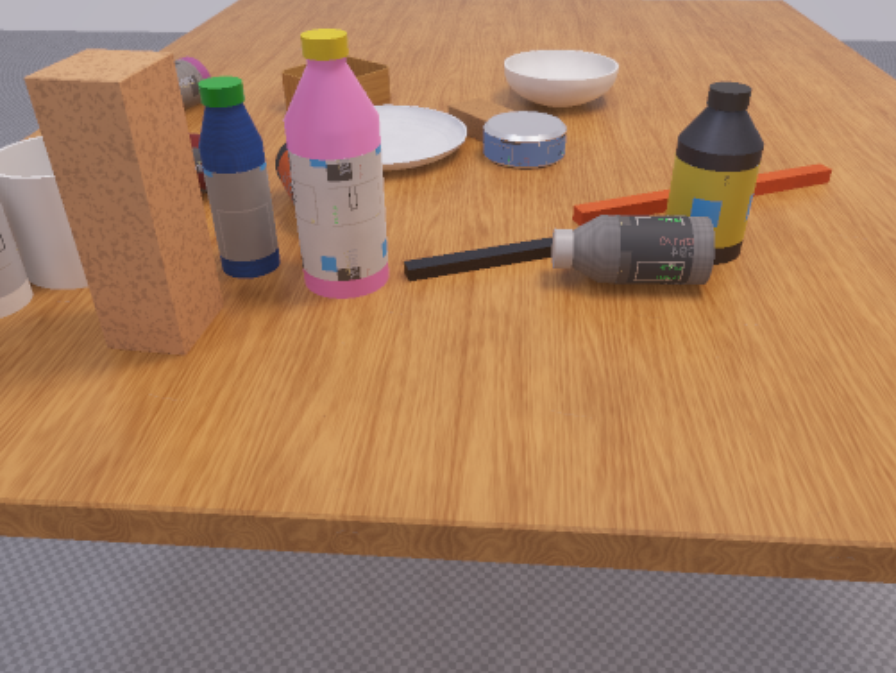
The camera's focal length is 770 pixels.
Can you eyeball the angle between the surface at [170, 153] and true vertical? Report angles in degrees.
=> 0 deg
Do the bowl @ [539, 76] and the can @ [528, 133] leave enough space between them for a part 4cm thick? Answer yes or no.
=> yes
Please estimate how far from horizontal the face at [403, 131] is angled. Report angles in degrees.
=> 1 deg
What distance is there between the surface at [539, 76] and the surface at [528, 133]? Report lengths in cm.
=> 27cm
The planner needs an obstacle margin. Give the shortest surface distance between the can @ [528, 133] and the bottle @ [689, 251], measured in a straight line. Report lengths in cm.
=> 19cm
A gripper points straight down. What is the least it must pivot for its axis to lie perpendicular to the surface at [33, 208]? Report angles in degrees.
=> 89 deg
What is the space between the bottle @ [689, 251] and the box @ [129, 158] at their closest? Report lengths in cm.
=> 24cm
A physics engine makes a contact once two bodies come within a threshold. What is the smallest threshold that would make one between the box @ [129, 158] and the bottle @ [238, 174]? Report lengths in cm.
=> 4cm
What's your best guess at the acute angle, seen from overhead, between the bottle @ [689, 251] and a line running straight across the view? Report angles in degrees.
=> 3 deg
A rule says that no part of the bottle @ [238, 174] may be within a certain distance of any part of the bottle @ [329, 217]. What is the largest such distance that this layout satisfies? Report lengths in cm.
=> 3cm
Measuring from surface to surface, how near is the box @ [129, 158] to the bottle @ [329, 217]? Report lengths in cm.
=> 6cm
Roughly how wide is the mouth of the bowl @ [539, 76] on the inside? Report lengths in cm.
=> 13cm
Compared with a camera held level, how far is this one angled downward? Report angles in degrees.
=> 34 deg
